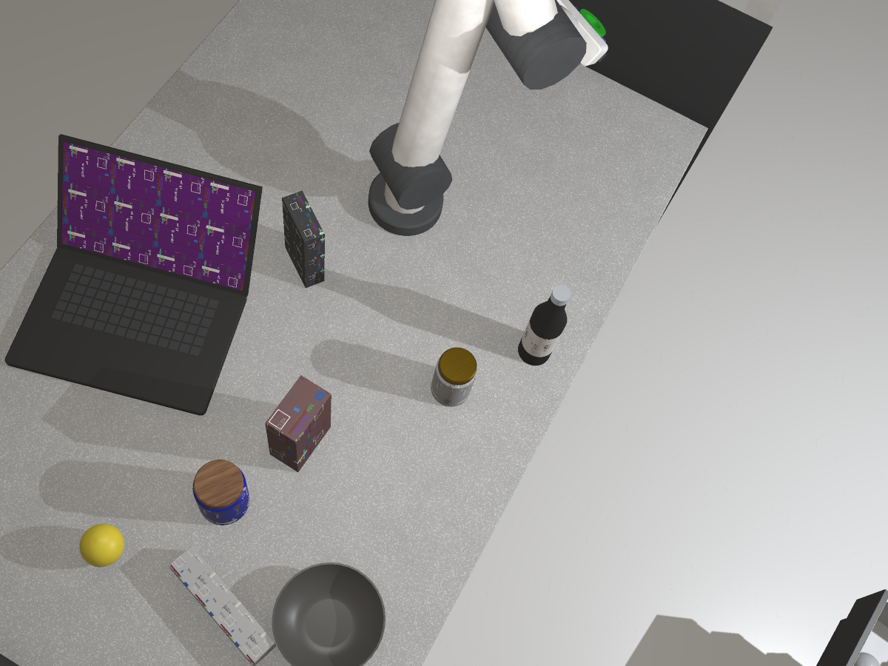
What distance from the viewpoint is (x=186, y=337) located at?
5.711 feet

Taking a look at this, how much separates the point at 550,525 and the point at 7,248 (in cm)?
155.6

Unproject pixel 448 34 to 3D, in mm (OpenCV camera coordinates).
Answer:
(6, -438, 1467)

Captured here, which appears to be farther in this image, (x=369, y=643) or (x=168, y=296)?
(x=168, y=296)

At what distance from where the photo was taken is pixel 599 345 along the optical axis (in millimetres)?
2660

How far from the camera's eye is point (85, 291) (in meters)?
1.756

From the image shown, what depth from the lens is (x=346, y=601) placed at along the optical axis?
5.222 ft

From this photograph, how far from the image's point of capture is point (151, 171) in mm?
1684

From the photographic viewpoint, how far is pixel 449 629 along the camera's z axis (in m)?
2.310

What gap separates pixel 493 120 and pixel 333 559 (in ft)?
3.065

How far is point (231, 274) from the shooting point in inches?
69.54

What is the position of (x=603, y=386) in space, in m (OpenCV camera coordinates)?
(0.416, 0.140, 2.611)

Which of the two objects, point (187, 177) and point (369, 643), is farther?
point (187, 177)

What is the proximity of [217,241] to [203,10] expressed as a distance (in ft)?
4.967

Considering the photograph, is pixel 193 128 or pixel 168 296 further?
pixel 193 128

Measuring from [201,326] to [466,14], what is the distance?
2.345 feet

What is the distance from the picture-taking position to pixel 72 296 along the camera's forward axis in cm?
174.9
